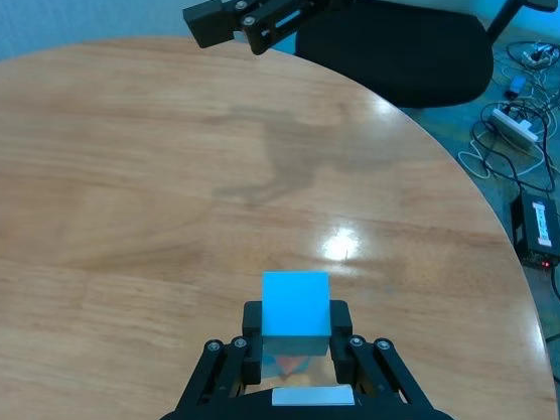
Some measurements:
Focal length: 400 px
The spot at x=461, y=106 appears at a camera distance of 160.7 cm.
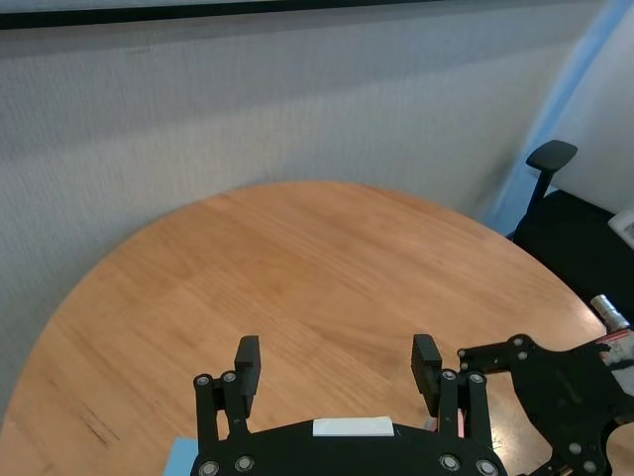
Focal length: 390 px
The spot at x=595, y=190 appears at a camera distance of 120.4 cm.
